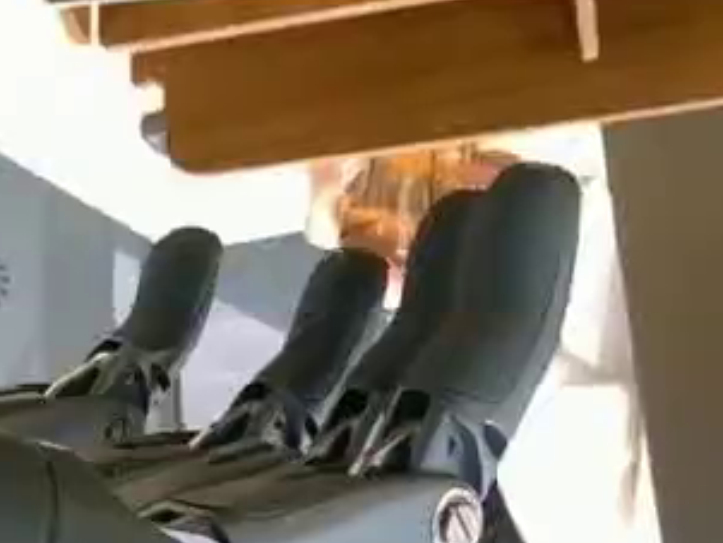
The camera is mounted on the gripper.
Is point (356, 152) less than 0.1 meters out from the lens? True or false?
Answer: false
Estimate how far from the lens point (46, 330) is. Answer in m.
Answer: 1.454 meters
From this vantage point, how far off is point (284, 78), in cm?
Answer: 23.9 centimeters
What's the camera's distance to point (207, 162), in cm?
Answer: 23.6 centimeters
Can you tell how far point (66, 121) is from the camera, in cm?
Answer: 50.4 centimeters
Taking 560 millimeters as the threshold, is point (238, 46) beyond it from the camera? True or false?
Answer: false
